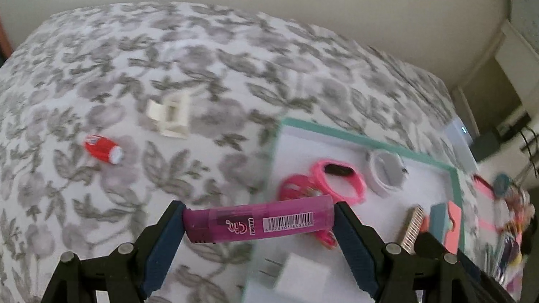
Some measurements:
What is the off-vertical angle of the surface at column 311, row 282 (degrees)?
87
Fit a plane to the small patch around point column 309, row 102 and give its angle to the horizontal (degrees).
0
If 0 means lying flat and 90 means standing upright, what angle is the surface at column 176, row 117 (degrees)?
22
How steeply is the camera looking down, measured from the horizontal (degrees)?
61
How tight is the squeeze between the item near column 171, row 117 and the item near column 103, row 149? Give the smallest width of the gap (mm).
48
